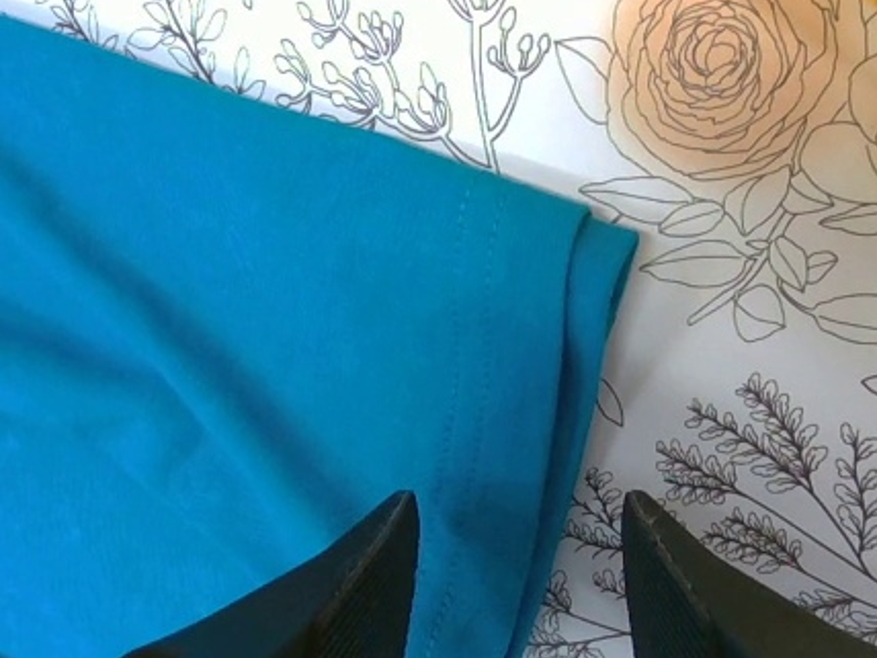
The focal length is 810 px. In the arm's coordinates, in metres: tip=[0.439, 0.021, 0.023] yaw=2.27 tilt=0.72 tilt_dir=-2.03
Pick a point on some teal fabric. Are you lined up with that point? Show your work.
Teal fabric: pixel (185, 318)
Where the gripper would land if lowered vertically: (525, 500)
Error right in the image ≈ -0.078 m
Error up in the image ≈ 0.032 m
Image right, in the arm's axes = (cos(yaw), sin(yaw)) = (cos(2.27), sin(2.27)) = (-0.644, 0.765)
Image up, in the arm's axes = (-sin(yaw), cos(yaw)) = (-0.765, -0.644)
Move = error right * image right + error up * image up = -0.078 * (-0.644, 0.765) + 0.032 * (-0.765, -0.644) = (0.026, -0.080) m
Goal = tip + move = (0.439, 0.021) + (0.026, -0.080) = (0.465, -0.059) m
Length of the move = sqrt(0.026^2 + (-0.080)^2) = 0.084 m
Lined up (within 0.02 m)? 0.084 >= 0.02, so no
